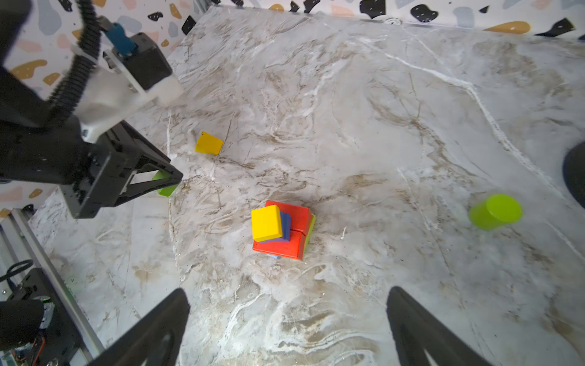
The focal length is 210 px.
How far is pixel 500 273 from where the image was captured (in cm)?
22.4

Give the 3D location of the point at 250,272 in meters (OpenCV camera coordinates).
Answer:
(-0.054, 0.122, 0.293)

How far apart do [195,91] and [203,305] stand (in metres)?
0.42

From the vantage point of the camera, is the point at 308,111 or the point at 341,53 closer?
the point at 308,111

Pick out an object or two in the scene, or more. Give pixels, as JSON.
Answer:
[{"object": "tower", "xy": [282, 229]}]

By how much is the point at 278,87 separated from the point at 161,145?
27.8cm

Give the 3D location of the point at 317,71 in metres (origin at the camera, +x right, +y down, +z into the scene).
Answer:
(0.058, -0.206, 0.411)

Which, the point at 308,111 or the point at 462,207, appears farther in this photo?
the point at 308,111

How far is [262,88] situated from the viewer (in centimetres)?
43.1

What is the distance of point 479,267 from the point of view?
23.1cm

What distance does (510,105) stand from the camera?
0.29 metres

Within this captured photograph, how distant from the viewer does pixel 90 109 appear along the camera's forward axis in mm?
168

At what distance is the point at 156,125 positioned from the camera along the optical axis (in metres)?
0.48

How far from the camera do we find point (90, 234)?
399mm

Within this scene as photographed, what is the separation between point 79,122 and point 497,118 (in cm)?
48.2

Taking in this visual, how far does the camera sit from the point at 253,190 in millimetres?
343

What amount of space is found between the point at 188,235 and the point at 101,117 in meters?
0.22

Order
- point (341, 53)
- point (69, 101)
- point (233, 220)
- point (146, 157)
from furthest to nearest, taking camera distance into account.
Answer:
point (341, 53), point (233, 220), point (146, 157), point (69, 101)
